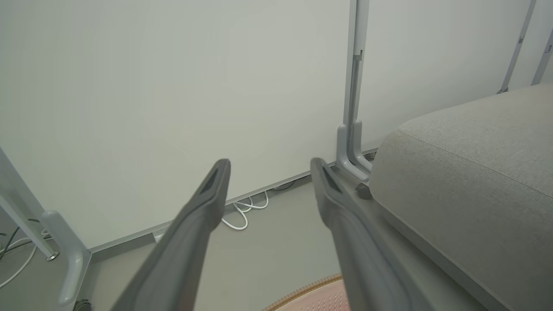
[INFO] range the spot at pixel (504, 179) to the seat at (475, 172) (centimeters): 4.2
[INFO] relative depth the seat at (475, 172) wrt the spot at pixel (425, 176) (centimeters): -8.0
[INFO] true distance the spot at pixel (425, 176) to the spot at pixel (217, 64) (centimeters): 56.8
